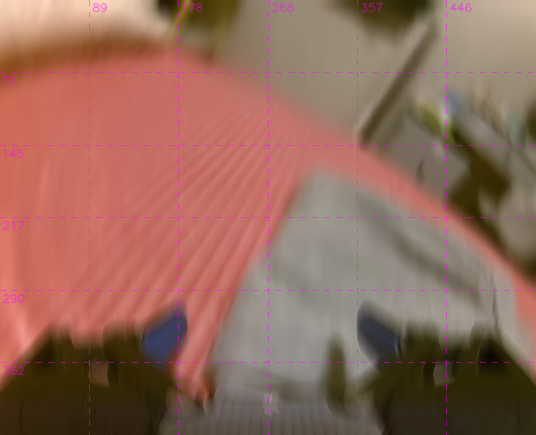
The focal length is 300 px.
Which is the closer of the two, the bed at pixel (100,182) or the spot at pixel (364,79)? The bed at pixel (100,182)
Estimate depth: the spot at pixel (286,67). 180.2 cm
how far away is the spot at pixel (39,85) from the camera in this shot 28.9 cm
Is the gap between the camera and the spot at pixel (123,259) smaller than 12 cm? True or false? False
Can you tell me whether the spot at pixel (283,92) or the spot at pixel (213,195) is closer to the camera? The spot at pixel (213,195)
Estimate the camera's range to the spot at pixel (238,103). 47.2 cm
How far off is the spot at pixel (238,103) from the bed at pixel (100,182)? 30.6 cm
